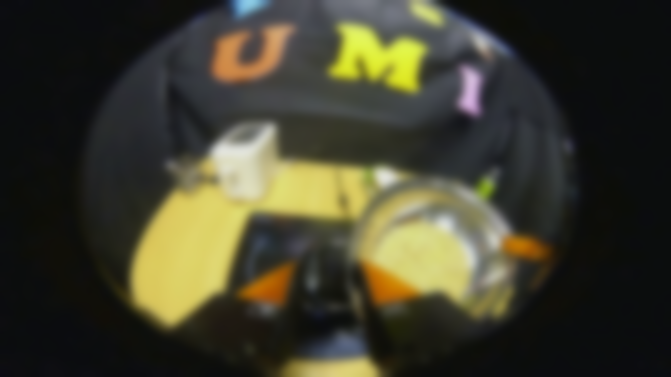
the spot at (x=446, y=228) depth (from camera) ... 23 centimetres
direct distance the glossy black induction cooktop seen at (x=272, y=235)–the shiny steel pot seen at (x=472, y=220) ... 36 centimetres
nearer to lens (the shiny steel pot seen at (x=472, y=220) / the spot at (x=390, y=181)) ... The shiny steel pot seen at (x=472, y=220)
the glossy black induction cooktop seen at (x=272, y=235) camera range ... 28 centimetres
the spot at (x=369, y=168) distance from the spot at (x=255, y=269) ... 59 centimetres
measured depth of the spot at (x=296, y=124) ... 54 centimetres
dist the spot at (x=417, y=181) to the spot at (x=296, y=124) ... 48 centimetres
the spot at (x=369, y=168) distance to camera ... 68 centimetres
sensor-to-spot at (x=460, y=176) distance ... 69 centimetres
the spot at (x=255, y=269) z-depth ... 22 centimetres
